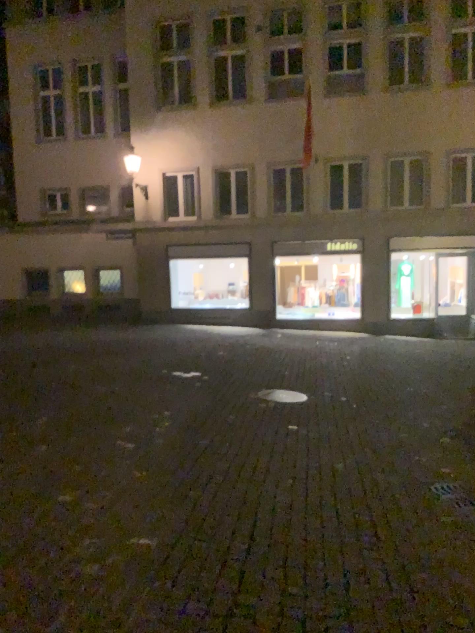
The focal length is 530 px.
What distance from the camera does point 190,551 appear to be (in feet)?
10.4

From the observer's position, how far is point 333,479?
4.46 meters

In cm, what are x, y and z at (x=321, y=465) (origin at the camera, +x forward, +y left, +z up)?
(483, -78, -142)

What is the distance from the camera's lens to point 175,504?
383 centimetres

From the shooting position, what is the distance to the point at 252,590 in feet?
9.14

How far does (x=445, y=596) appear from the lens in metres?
2.78

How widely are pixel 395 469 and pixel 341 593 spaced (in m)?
2.15

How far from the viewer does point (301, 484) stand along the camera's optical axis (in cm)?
433

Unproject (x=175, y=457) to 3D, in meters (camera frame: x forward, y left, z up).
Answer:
(4.88, 0.56, -1.36)

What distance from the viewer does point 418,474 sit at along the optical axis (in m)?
4.63

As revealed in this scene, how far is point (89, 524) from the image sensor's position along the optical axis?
3.44 metres

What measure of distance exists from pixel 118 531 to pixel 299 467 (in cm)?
191

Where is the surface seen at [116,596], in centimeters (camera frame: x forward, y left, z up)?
(269, 61, -145)

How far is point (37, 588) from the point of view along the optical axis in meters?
2.71
